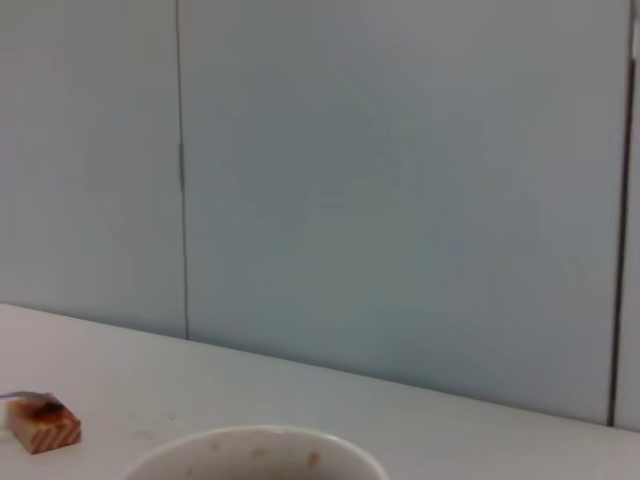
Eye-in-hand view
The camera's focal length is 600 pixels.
[request] Which is the far one, the spot at (91, 82) or the brown block located at (43, 425)?
[reply] The spot at (91, 82) is deeper.
[request] Assess if the spot at (23, 107) is at a larger distance from the camera than the spot at (172, 143).
[reply] Yes.
[request] Say the depth of the spot at (444, 162).
[reply] Approximately 48.2 centimetres.
